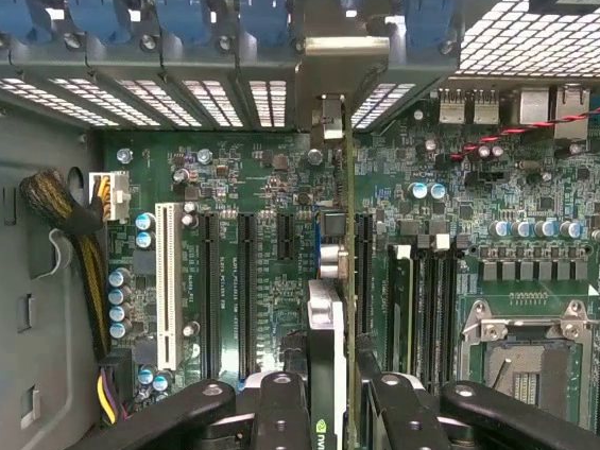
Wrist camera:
Input: How far away from the viewer does point 551,243 sit?
Output: 231 mm
Input: Determine whether point 323,425 is positioned at a distance of less than 100 mm from the camera. Yes or no?
Output: no
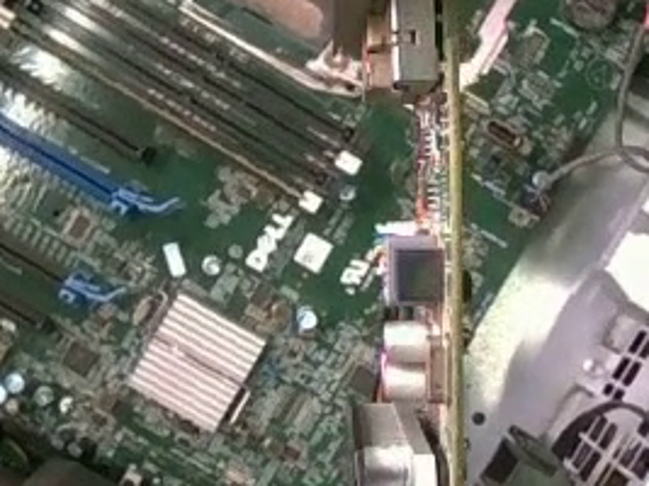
Input: How far away from the viewer does point 642,134 sit?
Output: 411 mm
Input: Determine whether point 647,23 is positioned at a distance of less than 800 mm from the camera. Yes or no?
Output: yes
